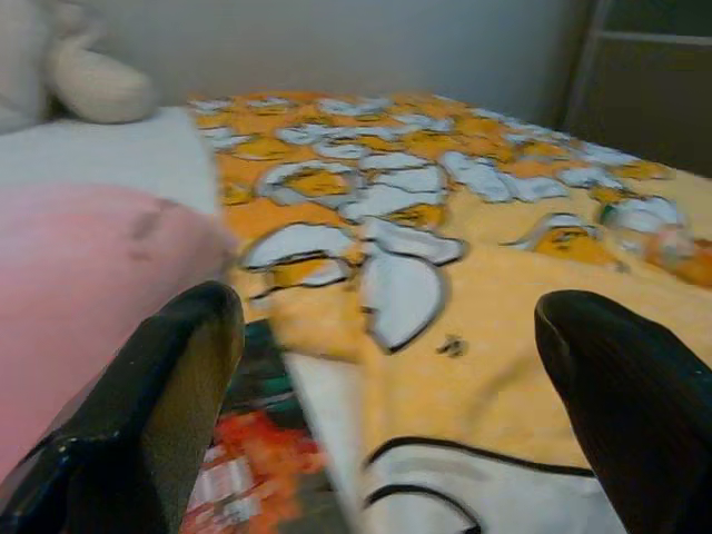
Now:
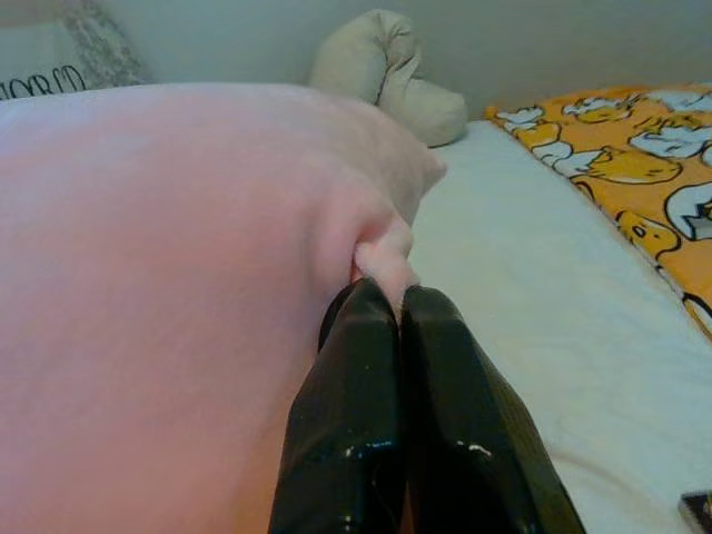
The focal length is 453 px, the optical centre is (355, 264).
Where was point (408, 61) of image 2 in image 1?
[79, 31]
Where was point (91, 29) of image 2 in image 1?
out of view
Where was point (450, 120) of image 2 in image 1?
[126, 97]
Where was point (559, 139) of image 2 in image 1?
[225, 125]
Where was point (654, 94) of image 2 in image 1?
[322, 100]
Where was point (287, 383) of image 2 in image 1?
out of view
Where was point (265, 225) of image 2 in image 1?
out of view
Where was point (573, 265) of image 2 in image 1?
hidden
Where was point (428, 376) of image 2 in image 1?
on the gripper
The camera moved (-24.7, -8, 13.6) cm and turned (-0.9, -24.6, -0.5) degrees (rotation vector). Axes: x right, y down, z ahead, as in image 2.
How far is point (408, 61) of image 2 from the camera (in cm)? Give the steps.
Same point in image 1: (79, 31)
Lens distortion: small
Without the rotation = (79, 31) rotated by (0.9, 24.6, 0.5) degrees = (302, 54)
Parallax in x = 302 - 408 = -106 px
Pixels from centre = 302 - 355 = -53 px
Depth = (focal length * move right - pixels from centre * move ahead) / parallax = (453 * (-24.7) - (-53) * 13.6) / (-106) = (-11189.1 - (-720.8)) / (-106) = -10468.3 / (-106) = 98.8 cm
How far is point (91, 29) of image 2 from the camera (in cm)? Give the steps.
Same point in image 1: out of view, so can't triangulate
Depth by eye: about 94.2 cm
